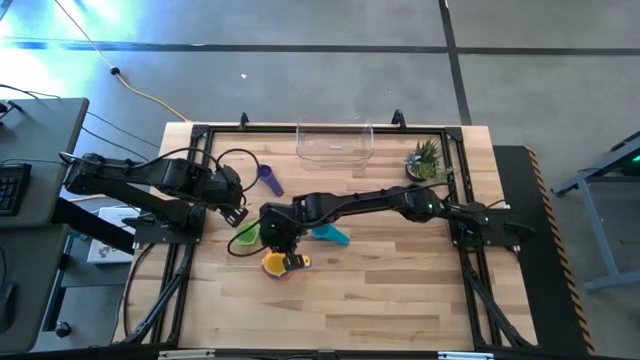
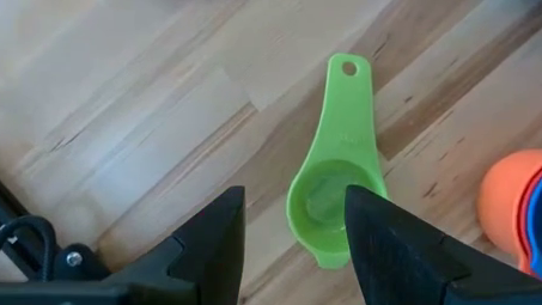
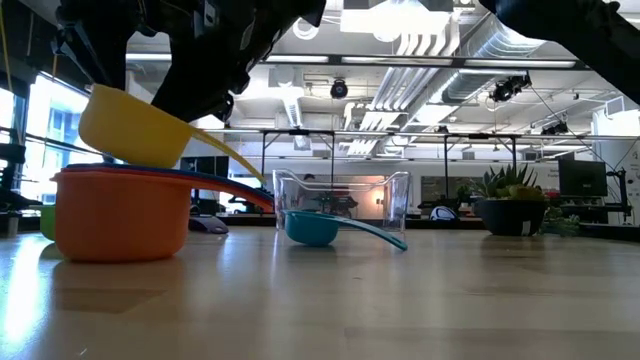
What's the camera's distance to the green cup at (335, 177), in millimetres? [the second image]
271
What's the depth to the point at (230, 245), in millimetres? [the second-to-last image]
81
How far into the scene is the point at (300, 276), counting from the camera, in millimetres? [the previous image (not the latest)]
290
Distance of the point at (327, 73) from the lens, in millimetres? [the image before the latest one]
279
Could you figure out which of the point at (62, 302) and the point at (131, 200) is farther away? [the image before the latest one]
point at (131, 200)
